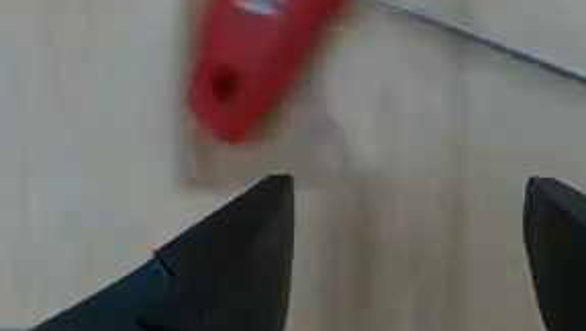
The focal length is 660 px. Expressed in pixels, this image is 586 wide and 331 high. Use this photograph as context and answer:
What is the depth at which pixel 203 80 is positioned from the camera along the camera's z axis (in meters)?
0.135

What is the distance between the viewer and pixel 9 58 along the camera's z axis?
161 millimetres

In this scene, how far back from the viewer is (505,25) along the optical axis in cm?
13.2

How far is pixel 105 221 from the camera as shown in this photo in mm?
153

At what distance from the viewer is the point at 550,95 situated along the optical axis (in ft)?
0.424

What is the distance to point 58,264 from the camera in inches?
6.11

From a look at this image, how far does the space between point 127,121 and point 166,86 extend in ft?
0.039

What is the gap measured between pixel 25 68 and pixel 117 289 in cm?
10.5

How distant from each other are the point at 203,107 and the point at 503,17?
6.5 cm

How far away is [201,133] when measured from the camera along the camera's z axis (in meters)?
0.147

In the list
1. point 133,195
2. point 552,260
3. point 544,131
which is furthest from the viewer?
point 133,195

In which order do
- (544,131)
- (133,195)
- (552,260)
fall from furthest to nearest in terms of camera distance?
1. (133,195)
2. (544,131)
3. (552,260)

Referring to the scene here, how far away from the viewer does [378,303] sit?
137mm

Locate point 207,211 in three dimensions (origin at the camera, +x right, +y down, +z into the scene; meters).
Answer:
(-0.018, 0.010, 0.147)

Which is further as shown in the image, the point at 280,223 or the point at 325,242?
the point at 325,242

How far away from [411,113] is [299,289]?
0.043 metres

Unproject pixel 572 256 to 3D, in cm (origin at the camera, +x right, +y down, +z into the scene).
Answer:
(3.6, 1.2, 8.4)

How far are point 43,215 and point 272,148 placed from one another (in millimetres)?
55

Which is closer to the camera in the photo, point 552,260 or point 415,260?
point 552,260

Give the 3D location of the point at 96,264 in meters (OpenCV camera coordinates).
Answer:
(-0.043, 0.021, 0.153)

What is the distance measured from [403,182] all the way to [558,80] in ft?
0.124

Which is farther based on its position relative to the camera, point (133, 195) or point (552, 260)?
point (133, 195)

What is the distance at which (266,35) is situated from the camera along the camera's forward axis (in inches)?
5.11
